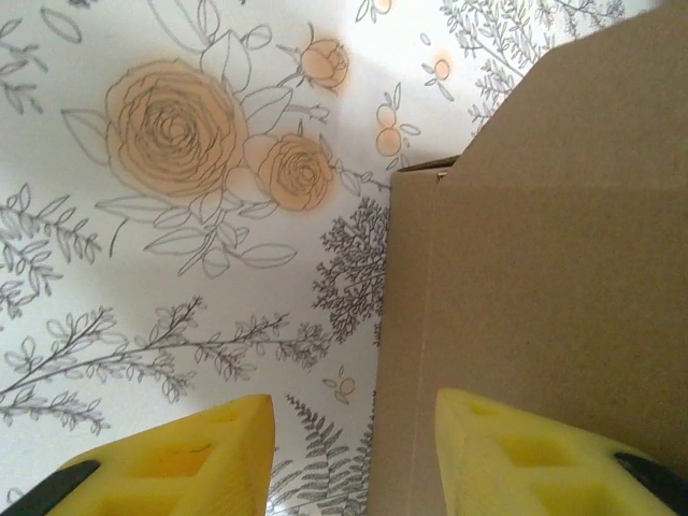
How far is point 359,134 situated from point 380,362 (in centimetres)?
9.6

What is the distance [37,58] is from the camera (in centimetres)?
10.3

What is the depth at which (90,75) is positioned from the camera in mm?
110

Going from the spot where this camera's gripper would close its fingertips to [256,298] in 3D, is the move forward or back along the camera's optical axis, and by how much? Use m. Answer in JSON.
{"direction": "forward", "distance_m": 0.053}

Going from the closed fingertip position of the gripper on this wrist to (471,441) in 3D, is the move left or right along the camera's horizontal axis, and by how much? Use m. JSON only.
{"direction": "right", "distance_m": 0.019}

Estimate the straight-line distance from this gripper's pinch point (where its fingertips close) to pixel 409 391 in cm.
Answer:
6.8

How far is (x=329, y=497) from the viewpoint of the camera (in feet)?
0.595

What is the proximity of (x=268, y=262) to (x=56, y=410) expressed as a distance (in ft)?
0.246

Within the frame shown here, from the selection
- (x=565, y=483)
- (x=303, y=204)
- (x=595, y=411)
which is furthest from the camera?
(x=303, y=204)

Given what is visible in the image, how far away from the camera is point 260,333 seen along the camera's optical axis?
0.492ft

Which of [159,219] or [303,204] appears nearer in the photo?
[159,219]

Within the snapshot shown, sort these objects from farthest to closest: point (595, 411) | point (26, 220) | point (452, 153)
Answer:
point (452, 153)
point (26, 220)
point (595, 411)

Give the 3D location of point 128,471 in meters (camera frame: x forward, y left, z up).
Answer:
(0.062, 0.033, -0.032)

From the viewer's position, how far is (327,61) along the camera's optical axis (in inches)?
5.80

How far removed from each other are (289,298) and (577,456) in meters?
0.108

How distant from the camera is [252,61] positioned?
13.3cm

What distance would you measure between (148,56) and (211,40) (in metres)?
0.019

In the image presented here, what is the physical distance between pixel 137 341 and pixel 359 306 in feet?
0.274

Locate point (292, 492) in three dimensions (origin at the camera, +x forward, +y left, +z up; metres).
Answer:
(0.170, 0.022, -0.096)

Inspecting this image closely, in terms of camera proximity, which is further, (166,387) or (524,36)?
(524,36)

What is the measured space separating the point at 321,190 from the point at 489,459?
112mm

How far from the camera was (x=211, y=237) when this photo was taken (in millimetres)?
135

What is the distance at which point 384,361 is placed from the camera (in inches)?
7.01

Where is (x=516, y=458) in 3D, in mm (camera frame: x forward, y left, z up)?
(72, -29, -35)

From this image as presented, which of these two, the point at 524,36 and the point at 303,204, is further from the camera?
the point at 524,36

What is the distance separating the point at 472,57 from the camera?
0.613 ft

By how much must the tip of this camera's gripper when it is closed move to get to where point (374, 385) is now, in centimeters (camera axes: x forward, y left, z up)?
(9.2, -1.0, -2.2)
